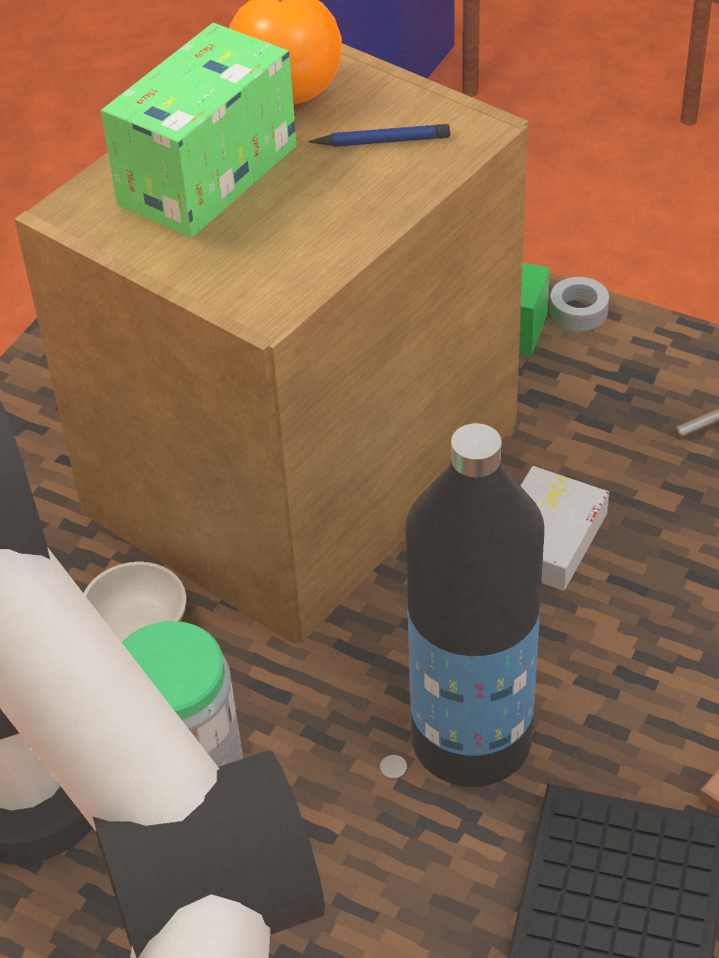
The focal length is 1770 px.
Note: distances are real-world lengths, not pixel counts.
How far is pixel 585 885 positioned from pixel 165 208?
1.765ft

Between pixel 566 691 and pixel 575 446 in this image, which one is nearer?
pixel 566 691

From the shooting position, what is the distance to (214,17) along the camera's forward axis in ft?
10.760

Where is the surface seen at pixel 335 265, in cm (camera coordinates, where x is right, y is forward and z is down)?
(-1.6, 118.4, -14.3)

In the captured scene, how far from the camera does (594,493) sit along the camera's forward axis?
141.2cm

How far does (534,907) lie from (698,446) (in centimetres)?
46.6

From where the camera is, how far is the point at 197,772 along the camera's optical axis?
2.887 ft

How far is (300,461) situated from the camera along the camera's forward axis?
122.8cm

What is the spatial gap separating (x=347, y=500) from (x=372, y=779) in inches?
8.08

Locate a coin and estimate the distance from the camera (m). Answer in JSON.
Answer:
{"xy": [393, 766], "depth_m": 1.277}

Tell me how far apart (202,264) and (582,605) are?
412 mm

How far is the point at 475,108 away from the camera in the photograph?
1.295m

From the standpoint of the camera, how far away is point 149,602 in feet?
4.544

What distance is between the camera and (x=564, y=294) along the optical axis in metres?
1.598

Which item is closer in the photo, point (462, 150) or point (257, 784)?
point (257, 784)

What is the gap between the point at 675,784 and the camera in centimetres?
126.0

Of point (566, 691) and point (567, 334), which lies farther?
point (567, 334)

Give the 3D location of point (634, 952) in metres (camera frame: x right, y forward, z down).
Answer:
(0.179, 1.155, 0.309)

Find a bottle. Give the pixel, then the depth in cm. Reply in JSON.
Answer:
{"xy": [473, 615], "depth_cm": 111.9}
